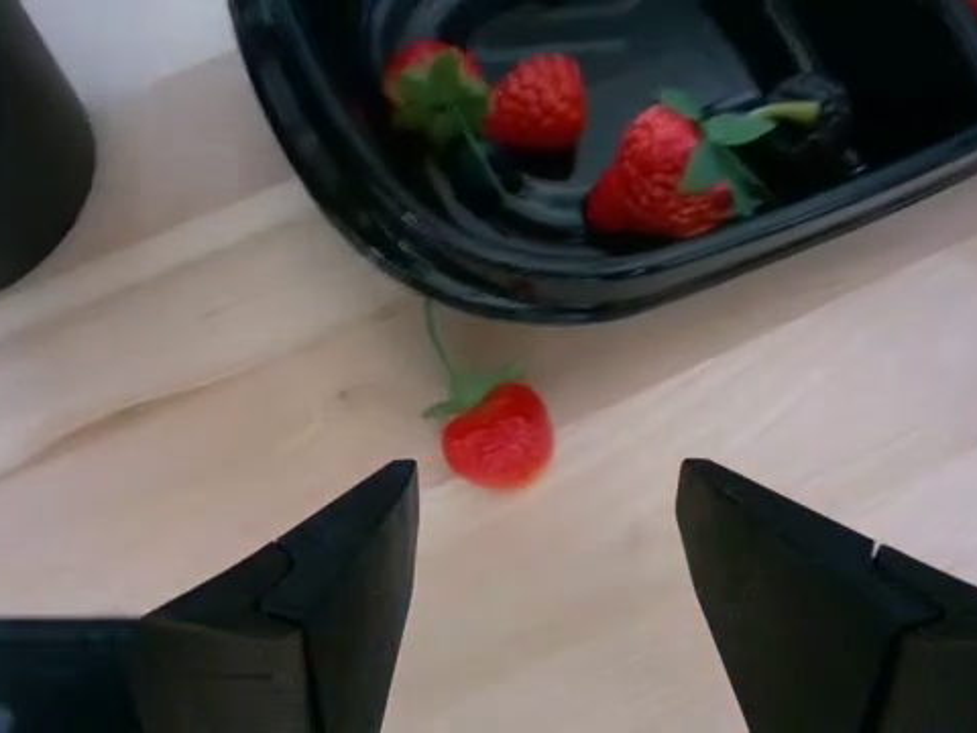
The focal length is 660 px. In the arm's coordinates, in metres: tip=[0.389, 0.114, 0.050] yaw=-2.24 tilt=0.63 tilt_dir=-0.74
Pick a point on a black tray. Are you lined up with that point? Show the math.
Black tray: pixel (629, 275)
Going straight down, the gripper lands at: (502, 511)
Error right in the picture ≈ 0.021 m
Error up in the picture ≈ 0.041 m
Picture right, in the arm's axes = (cos(yaw), sin(yaw)) = (cos(-2.24), sin(-2.24)) = (-0.620, -0.784)
Picture up, in the arm's axes = (-sin(yaw), cos(yaw)) = (0.784, -0.620)
Move = error right × picture right + error up × picture up = 0.021 × (-0.620, -0.784) + 0.041 × (0.784, -0.620) = (0.019, -0.042) m
Goal = tip + move = (0.389, 0.114) + (0.019, -0.042) = (0.408, 0.072) m
Distance to move = √(0.019² + (-0.042)²) = 0.046 m
Lined up (within 0.02 m)? 0.046 ≥ 0.02, so no
